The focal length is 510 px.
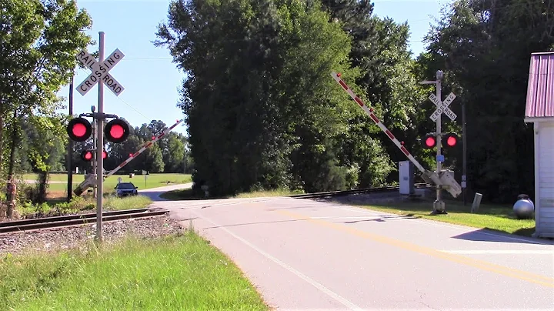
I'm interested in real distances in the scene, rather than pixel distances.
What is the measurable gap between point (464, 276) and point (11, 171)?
28.7 meters

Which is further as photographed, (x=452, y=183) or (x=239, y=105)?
(x=239, y=105)

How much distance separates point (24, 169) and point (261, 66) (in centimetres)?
1931

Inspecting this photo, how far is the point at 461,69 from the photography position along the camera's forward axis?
38.7 metres

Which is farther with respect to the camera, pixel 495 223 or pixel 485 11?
pixel 485 11

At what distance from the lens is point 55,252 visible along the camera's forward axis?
457 inches

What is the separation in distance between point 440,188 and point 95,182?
1303 cm

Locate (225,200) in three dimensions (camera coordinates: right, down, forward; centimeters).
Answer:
(-313, 272, 3105)

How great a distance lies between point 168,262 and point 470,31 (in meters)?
35.0

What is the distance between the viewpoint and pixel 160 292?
695 cm

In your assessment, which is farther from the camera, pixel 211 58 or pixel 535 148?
pixel 211 58

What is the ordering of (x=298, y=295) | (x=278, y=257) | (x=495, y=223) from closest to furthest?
(x=298, y=295), (x=278, y=257), (x=495, y=223)

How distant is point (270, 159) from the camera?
4147 centimetres

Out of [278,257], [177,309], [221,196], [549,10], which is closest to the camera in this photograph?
[177,309]

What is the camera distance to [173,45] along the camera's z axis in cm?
5006

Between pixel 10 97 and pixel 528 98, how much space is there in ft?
75.1

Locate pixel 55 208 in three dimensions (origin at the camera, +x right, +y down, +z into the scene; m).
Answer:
(-11.17, 2.65, 25.89)

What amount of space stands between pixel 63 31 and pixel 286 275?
22526mm

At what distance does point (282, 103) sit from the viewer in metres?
43.3

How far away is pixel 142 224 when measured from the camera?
1744 centimetres

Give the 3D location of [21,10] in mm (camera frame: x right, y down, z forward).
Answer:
(-12173, -6901, 24484)

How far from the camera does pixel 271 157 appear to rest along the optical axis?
4144 cm

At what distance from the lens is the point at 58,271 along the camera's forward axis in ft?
30.5
